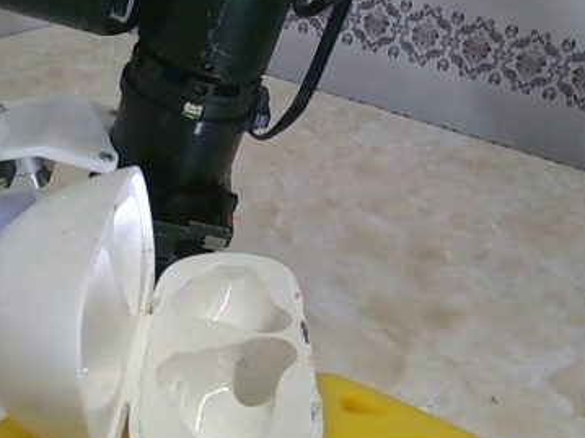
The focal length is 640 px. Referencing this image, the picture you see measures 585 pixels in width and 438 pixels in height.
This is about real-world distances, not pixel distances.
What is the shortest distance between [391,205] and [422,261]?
76 mm

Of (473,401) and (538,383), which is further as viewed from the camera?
(538,383)

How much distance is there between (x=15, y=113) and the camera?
270 millimetres

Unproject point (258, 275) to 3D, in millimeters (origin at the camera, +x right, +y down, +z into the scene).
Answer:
(-5, 8, 95)

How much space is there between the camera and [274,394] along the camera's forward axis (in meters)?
0.074

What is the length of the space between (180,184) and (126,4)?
0.078 metres

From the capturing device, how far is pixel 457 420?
13.18 inches

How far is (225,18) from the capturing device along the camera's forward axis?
0.230 m

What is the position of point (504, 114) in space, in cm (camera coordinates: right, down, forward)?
(24.2, -12.1, 76.0)

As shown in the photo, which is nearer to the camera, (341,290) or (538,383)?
(538,383)

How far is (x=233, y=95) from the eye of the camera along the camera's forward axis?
0.254m

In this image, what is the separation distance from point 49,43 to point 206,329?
0.725 meters

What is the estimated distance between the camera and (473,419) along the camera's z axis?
33.8 cm

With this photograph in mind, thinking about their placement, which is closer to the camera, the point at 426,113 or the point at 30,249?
the point at 30,249

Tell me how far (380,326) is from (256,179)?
17.8cm

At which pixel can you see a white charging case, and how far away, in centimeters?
(224, 417), 7.2 centimeters

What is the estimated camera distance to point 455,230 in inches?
20.01

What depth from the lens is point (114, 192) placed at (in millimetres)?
77
